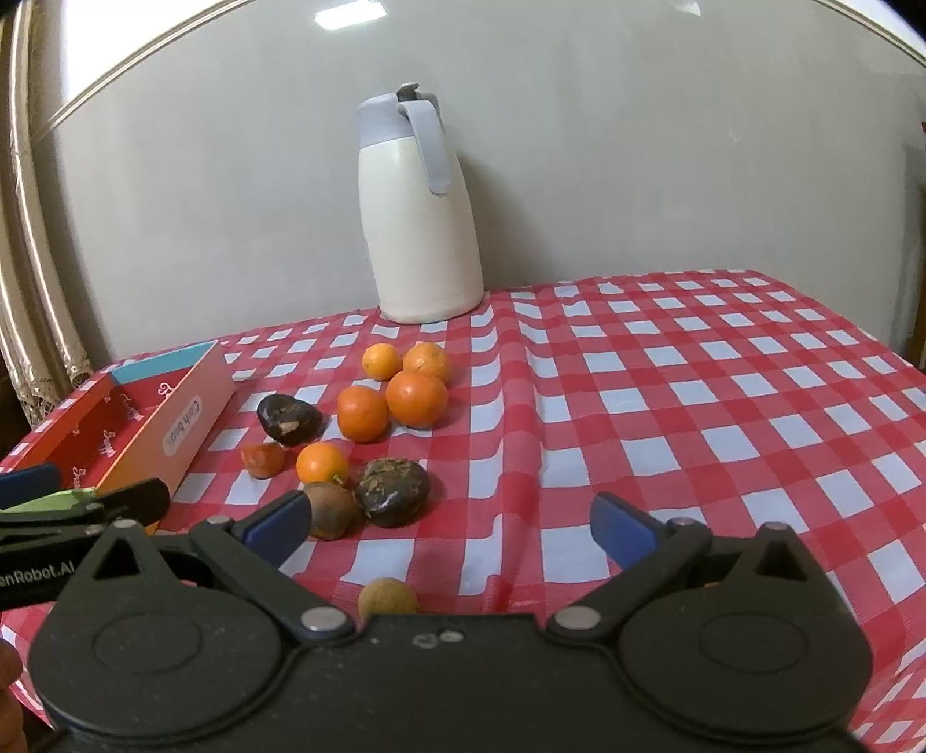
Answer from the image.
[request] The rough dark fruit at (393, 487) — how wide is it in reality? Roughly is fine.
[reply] 36 mm
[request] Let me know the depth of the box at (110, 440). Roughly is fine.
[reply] 356 mm
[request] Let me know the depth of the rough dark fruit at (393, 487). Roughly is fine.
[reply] 218 mm
